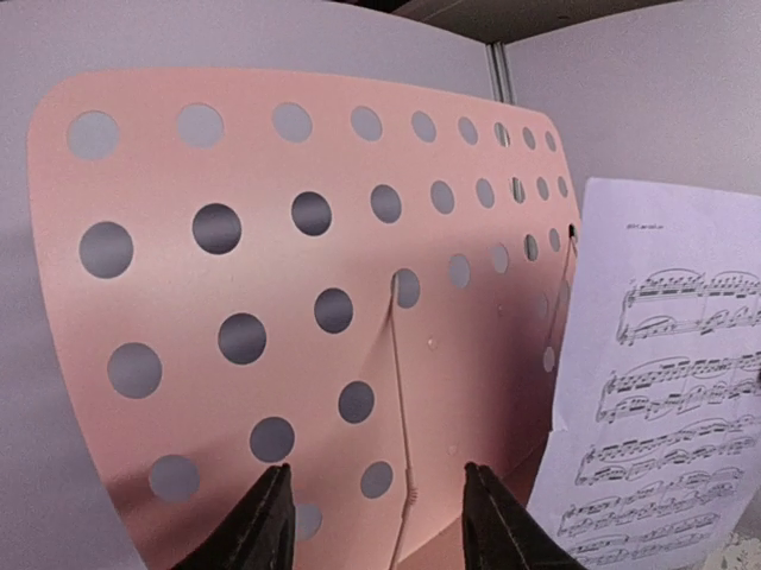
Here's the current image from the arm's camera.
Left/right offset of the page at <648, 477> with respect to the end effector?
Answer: Right: 6.3 in
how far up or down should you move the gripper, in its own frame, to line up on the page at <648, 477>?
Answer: Down: 3.8 in
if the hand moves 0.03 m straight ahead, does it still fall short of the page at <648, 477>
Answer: Yes
